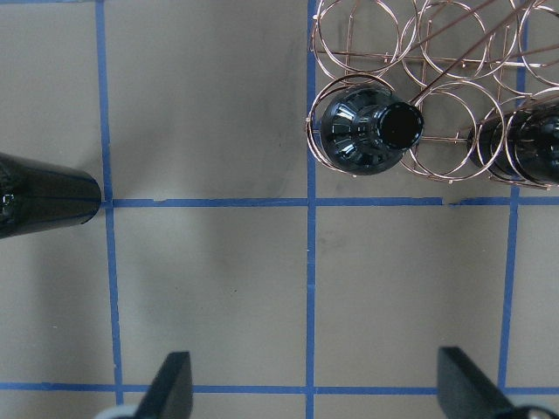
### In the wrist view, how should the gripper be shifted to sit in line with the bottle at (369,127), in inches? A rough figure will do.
2 inches to the right; 4 inches up.

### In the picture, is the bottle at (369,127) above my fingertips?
Yes.

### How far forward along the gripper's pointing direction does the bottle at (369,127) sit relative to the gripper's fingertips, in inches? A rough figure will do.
3 inches.

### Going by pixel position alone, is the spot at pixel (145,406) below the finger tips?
Yes.

